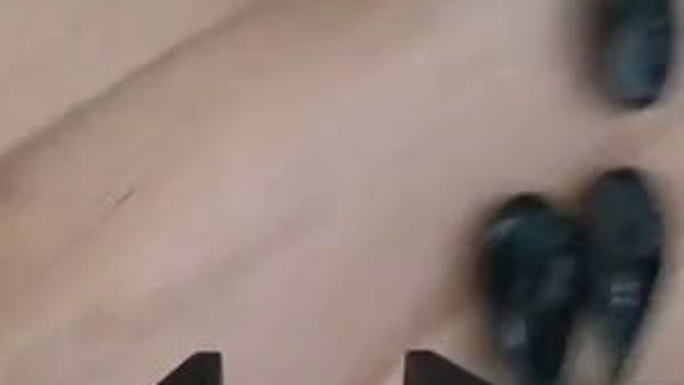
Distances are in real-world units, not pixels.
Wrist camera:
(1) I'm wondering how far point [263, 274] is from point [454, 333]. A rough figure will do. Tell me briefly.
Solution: The distance of point [454, 333] from point [263, 274] is about 0.08 m.
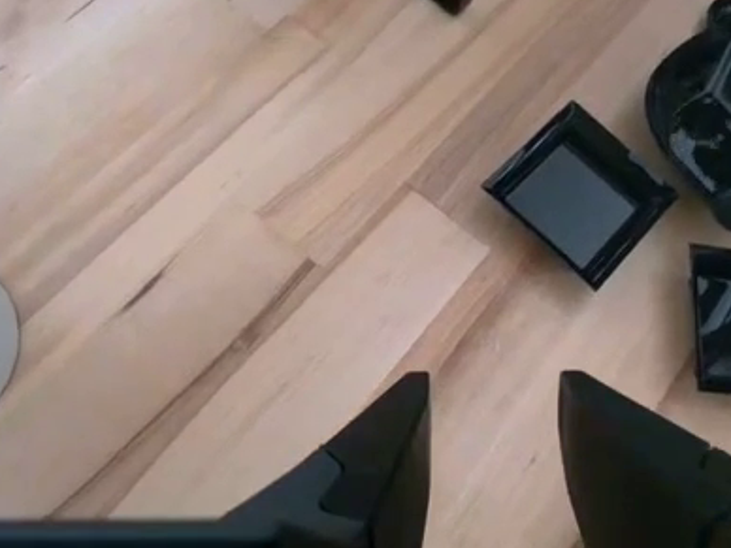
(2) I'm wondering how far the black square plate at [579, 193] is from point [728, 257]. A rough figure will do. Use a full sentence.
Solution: The distance of point [728, 257] from the black square plate at [579, 193] is about 0.07 m.
